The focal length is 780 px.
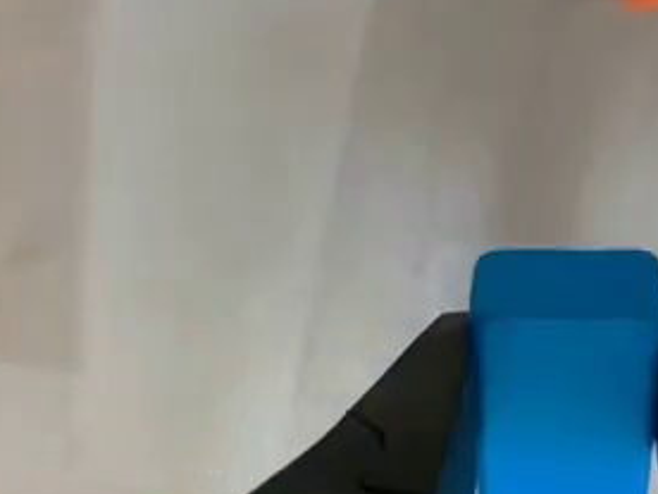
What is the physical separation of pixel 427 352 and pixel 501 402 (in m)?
0.012

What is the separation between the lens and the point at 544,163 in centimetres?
14.0

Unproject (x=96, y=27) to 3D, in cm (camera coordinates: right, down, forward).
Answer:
(-4.0, -3.9, 14.4)

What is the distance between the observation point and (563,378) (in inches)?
3.58

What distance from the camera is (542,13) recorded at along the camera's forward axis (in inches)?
5.00

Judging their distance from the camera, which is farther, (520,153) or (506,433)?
(520,153)

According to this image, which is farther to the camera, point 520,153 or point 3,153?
point 3,153

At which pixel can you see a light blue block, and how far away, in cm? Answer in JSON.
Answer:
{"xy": [566, 440], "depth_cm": 9.5}

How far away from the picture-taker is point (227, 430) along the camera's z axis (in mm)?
186

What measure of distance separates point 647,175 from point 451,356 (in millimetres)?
70

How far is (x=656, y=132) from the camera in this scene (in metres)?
0.133

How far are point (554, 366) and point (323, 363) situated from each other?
0.283ft

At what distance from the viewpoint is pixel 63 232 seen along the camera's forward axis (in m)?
0.167

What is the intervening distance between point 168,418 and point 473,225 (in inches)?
3.34

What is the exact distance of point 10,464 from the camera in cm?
20.1

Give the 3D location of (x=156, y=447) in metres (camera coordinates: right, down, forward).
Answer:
(-0.038, 0.046, 0.192)

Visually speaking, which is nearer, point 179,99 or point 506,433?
point 506,433

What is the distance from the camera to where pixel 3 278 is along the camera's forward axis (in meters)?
0.175
